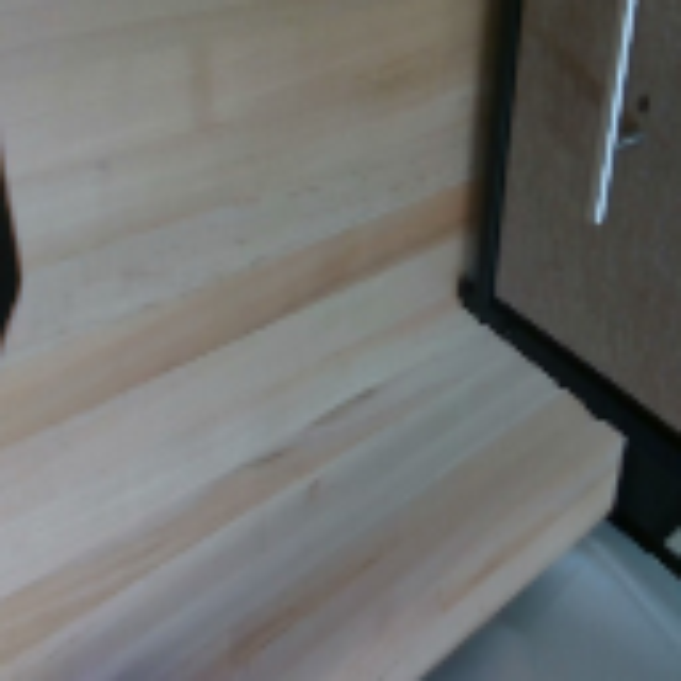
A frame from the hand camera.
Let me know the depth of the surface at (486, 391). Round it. 62 centimeters
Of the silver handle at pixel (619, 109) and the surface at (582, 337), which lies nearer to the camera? The silver handle at pixel (619, 109)
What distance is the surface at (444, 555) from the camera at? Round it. 65 centimeters
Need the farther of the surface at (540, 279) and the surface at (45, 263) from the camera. The surface at (540, 279)
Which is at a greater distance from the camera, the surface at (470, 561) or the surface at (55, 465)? The surface at (470, 561)
